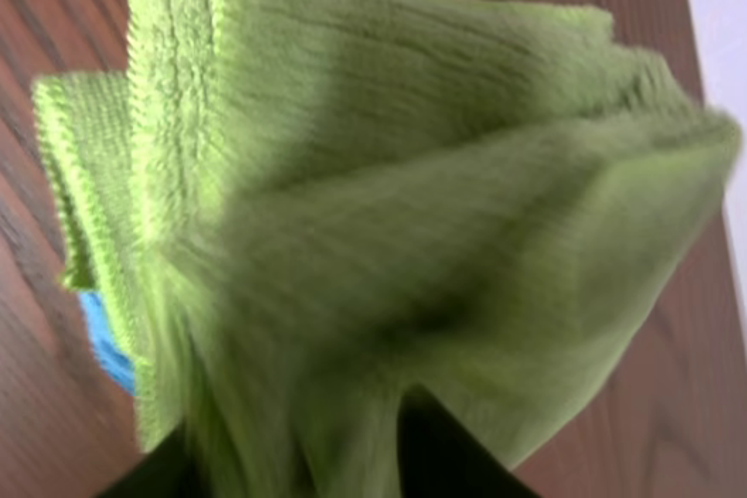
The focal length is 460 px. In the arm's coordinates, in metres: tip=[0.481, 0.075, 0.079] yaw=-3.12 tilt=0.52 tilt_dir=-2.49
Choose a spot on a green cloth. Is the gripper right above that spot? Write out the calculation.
Green cloth: pixel (388, 180)
Where the gripper would land: (218, 299)
Gap right in the picture: about 0.071 m
Gap up in the picture: about 0.045 m
Picture right, in the arm's axes = (cos(yaw), sin(yaw)) = (cos(-3.12), sin(-3.12)) = (-1.000, -0.022)
Picture up, in the arm's axes = (-sin(yaw), cos(yaw)) = (0.022, -1.000)
Move = gap right * picture right + gap up * picture up = 0.071 * (-1.000, -0.022) + 0.045 * (0.022, -1.000) = (-0.070, -0.047) m
New position = tip + move = (0.481, 0.075) + (-0.070, -0.047) = (0.411, 0.028) m
Distance to move = sqrt((-0.070)^2 + (-0.047)^2) = 0.084 m
Lined up (within 0.02 m)? 0.084 >= 0.02, so no
